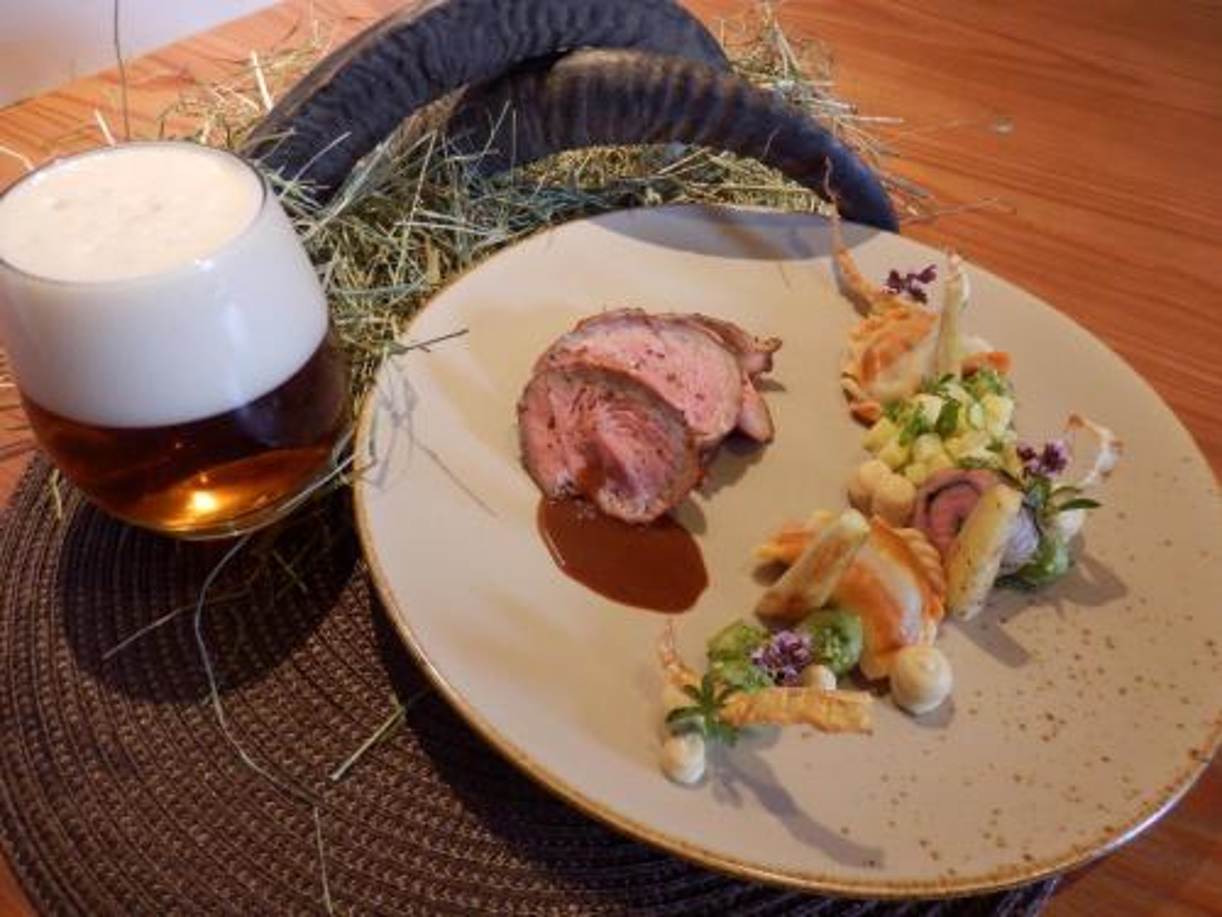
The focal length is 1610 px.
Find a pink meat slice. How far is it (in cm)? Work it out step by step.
Pixel: (683, 365)
Endpoints: (580, 324), (771, 414)
Apparent size = √((771 − 580)² + (414 − 324)²) = 211 px
Real size ≈ 6.9 cm
Depth = focal length × real size ÷ apparent size = 1610 × 6.9 ÷ 211 = 52.6 cm
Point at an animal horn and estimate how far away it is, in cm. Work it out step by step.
Pixel: (661, 116)
Endpoints: (470, 91), (876, 174)
Apparent size = √((876 − 470)² + (174 − 91)²) = 414 px
Real size ≈ 15.1 cm
Depth = focal length × real size ÷ apparent size = 1610 × 15.1 ÷ 414 = 58.7 cm
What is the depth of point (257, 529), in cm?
50.4
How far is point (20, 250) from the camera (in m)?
0.433
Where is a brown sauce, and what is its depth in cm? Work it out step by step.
Pixel: (624, 556)
Endpoints: (538, 522), (705, 588)
Apparent size = √((705 − 538)² + (588 − 522)²) = 180 px
Real size ≈ 5.5 cm
Depth = focal length × real size ÷ apparent size = 1610 × 5.5 ÷ 180 = 49.2 cm
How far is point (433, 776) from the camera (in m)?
0.454
